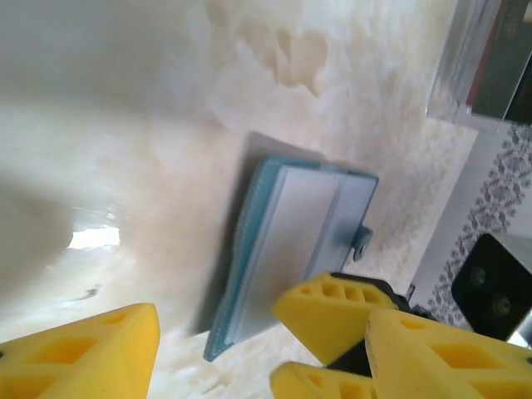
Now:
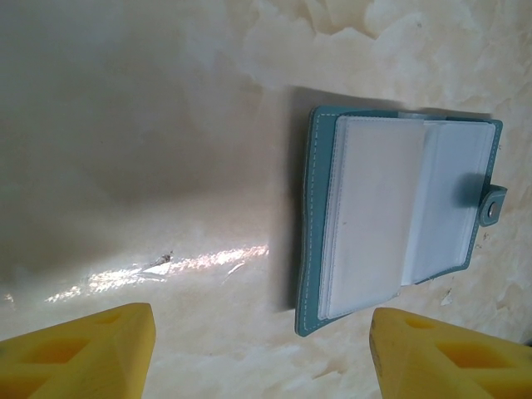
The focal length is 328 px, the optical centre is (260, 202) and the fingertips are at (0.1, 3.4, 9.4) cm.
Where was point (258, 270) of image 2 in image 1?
[177, 299]
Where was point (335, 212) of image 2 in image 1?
[259, 249]
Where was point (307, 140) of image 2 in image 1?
[253, 184]
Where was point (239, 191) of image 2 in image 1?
[179, 224]
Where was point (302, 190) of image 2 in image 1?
[237, 227]
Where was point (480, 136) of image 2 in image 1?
[364, 188]
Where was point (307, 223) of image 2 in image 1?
[236, 258]
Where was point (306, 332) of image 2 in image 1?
[213, 357]
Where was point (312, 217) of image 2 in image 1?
[240, 253]
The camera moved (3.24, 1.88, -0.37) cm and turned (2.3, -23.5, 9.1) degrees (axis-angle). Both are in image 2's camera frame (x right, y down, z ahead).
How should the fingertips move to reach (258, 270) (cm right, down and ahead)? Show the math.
In image 1: (177, 299)
Lens distortion: small
Corrected for the turn = (177, 299) rotated by (-2.3, 23.5, -9.1) degrees = (331, 314)
Shift in x = 331 − 258 = 73 px
Pixels from centre = 331 − 260 = 71 px
Depth = (focal length × move right − pixels from centre × move ahead) ÷ shift = (328 × 3.24 − 71 × (-0.37)) ÷ 73 = (1062.72 − (-26.27)) ÷ 73 = 1088.99 ÷ 73 = 14.9 cm
Right of the camera = (x − centre x) × depth ÷ focal length = (258 − 260) × 14.9 ÷ 328 = -0.1 cm
Down from the camera = (y − centre y) × depth ÷ focal length = (270 − 202) × 14.9 ÷ 328 = 3.1 cm
Offset = (right, down, depth) − fingertips = (-0.1, 3.1, 14.9) − (0.1, 3.4, 9.4) = (-0.2, -0.3, 5.5) cm
Between the fingers? no
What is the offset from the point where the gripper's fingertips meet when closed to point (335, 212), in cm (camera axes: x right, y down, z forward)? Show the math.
In image 1: (259, 249)
Lens distortion: small
Corrected for the turn = (259, 249) rotated by (-2.3, 23.5, -9.1) degrees = (411, 256)
Shift in x = 411 − 335 = 76 px
Pixels from centre = 411 − 260 = 151 px
Depth = (focal length × move right − pixels from centre × move ahead) ÷ shift = (328 × 3.24 − 151 × (-0.37)) ÷ 76 = (1062.72 − (-55.87)) ÷ 76 = 1118.59 ÷ 76 = 14.7 cm
Right of the camera = (x − centre x) × depth ÷ focal length = (335 − 260) × 14.7 ÷ 328 = 3.4 cm
Down from the camera = (y − centre y) × depth ÷ focal length = (212 − 202) × 14.7 ÷ 328 = 0.4 cm
Offset = (right, down, depth) − fingertips = (3.4, 0.4, 14.7) − (0.1, 3.4, 9.4) = (3.3, -3.0, 5.3) cm
Between the fingers? no
